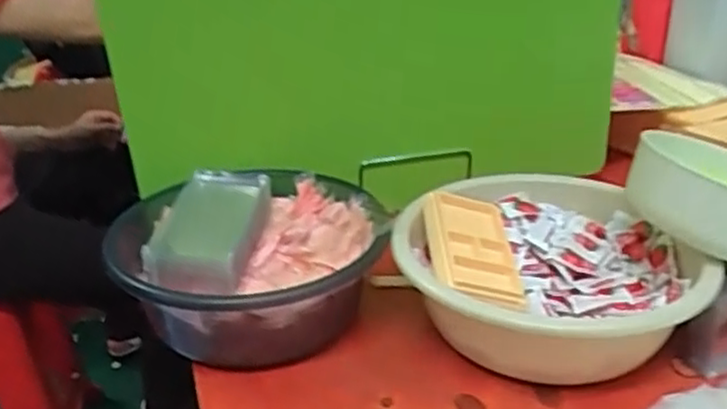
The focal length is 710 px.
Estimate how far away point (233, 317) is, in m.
0.649
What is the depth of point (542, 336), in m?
0.624
